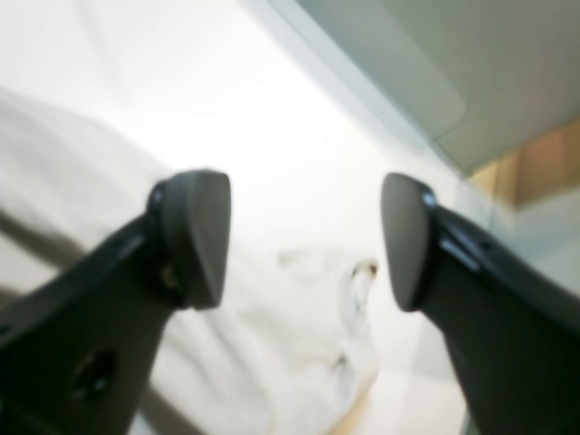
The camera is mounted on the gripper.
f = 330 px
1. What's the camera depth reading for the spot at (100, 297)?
It's 0.067 m away.
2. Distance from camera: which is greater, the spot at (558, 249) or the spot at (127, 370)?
Looks like the spot at (558, 249).
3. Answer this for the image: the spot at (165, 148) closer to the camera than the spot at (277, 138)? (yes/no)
Yes.
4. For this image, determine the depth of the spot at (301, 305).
The spot at (301, 305) sits about 0.363 m away.
